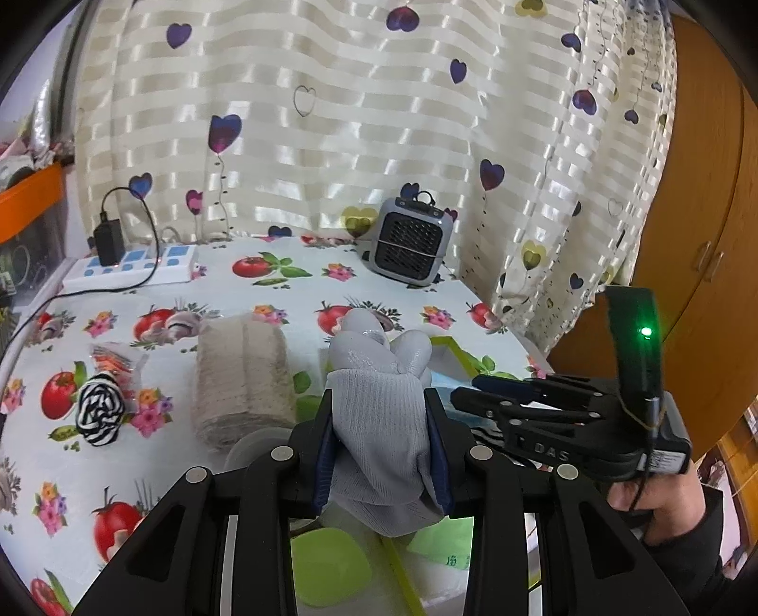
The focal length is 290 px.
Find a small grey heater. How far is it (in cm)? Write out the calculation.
Location: (403, 247)
Endpoints: (372, 225), (445, 250)
Apparent size = √((445 − 372)² + (250 − 225)²) = 77 px
Real size ≈ 12.4 cm
Depth = focal length × real size ÷ apparent size = 290 × 12.4 ÷ 77 = 46.7 cm
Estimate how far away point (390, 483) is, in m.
0.092
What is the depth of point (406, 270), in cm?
46.9
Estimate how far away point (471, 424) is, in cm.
20.4
